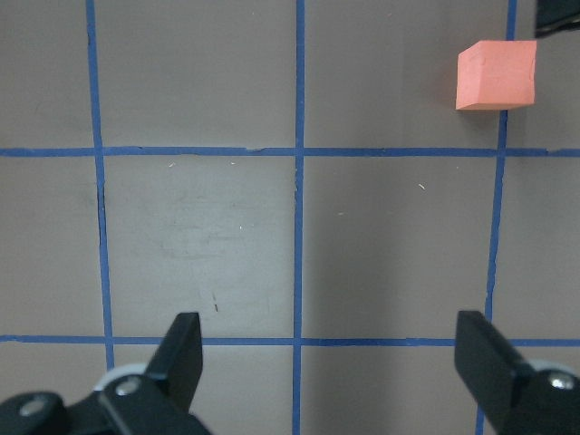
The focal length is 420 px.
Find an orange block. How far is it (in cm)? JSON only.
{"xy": [494, 76], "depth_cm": 43.5}
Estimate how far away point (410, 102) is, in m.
0.50
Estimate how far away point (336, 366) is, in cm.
54.5
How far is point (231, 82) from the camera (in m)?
0.49
